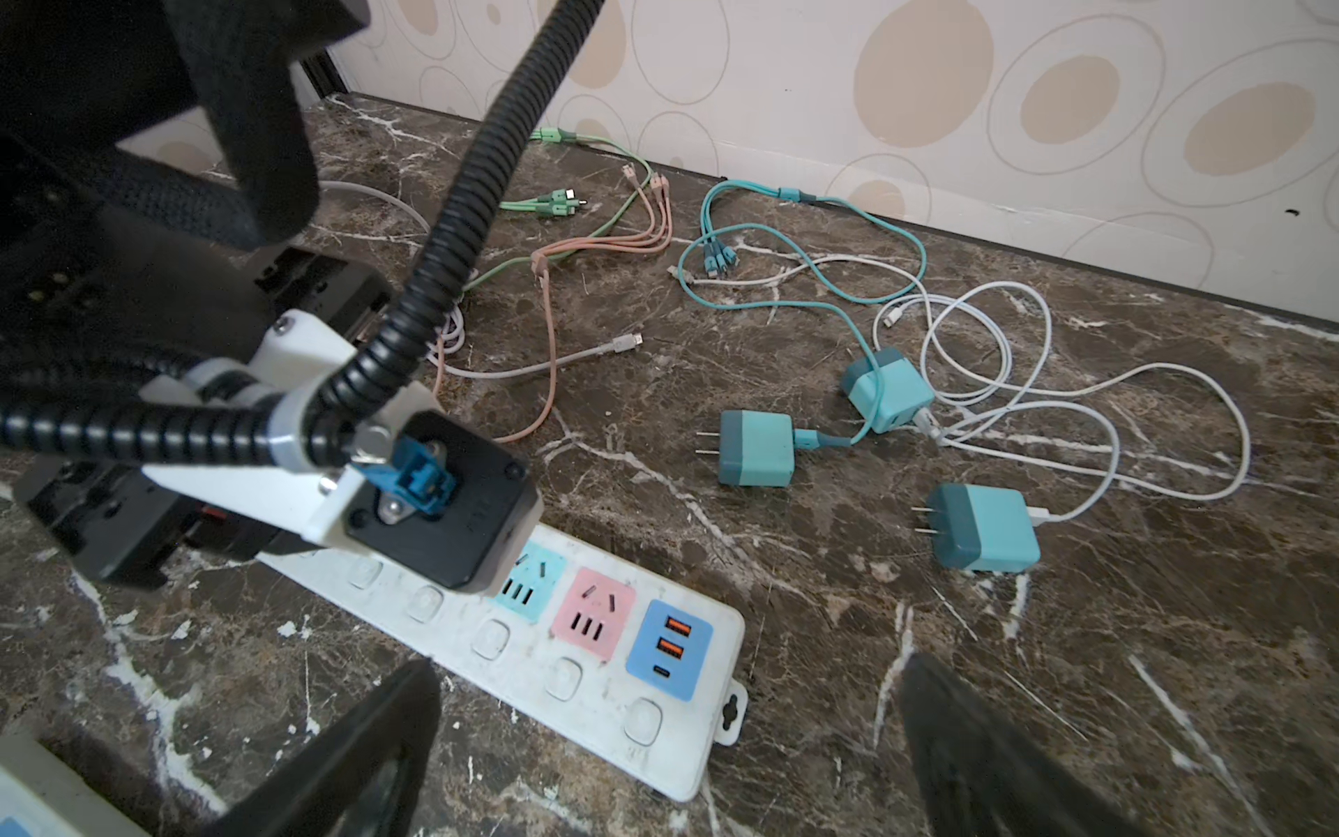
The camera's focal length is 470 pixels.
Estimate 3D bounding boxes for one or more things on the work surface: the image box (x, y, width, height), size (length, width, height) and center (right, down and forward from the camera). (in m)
teal charger: [927, 484, 113, 89]; [0.049, 0.041, 0.027]; [0.174, 0.063, 0.269] m
teal charger: [718, 410, 77, 77]; [0.044, 0.041, 0.027]; [0.055, 0.021, 0.303] m
teal charger: [841, 347, 93, 87]; [0.047, 0.042, 0.027]; [0.147, -0.015, 0.322] m

